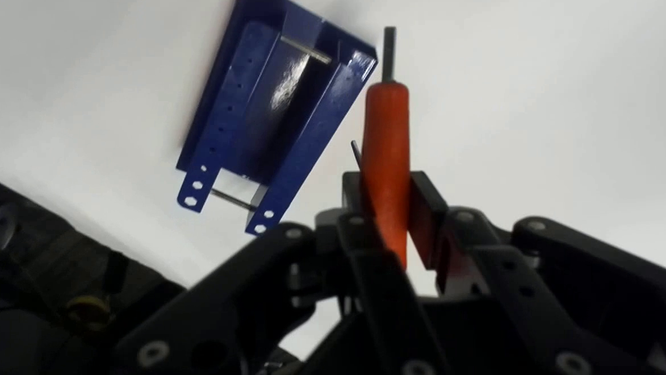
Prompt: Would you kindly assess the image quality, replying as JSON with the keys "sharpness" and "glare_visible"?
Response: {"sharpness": "slightly blurry", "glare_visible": true}

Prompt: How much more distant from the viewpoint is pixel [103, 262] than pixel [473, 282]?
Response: 157.9 cm

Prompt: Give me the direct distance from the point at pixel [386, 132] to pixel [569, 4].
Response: 27.3 cm

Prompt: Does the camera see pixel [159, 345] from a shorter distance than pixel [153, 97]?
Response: yep

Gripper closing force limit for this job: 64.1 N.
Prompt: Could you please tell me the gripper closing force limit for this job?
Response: The gripper closing force limit is 64.1 N.

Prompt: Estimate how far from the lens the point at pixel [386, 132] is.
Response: 16.1 cm

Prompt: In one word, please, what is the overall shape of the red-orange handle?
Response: Elongated

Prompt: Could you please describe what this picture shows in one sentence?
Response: A black robotic gripper holds a tool with a red-orange handle and a thin metal shaft above a white surface, with a blue bracket-like part with holes lying nearby.

